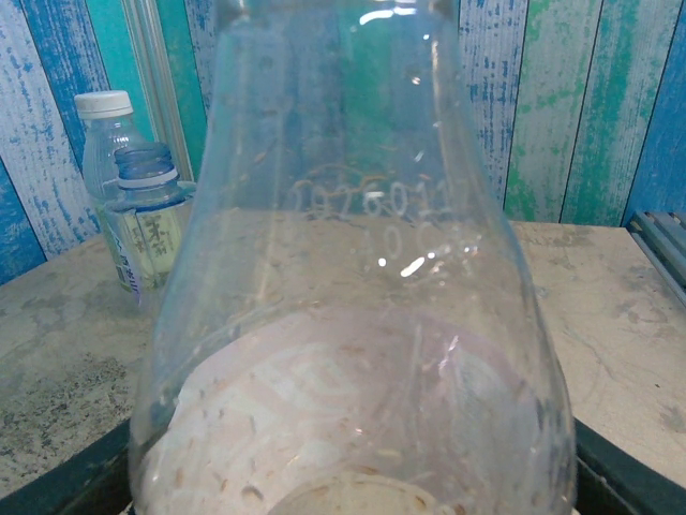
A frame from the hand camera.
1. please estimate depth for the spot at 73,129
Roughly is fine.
I'd say 22 inches.
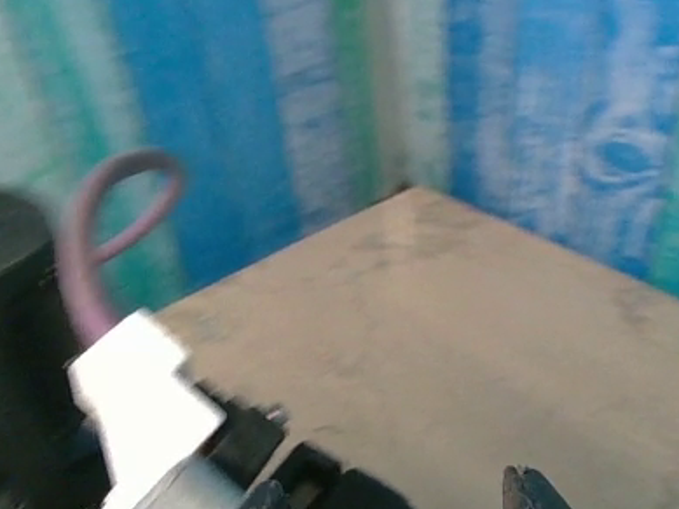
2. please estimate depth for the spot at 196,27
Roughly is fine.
I'd say 28 inches.
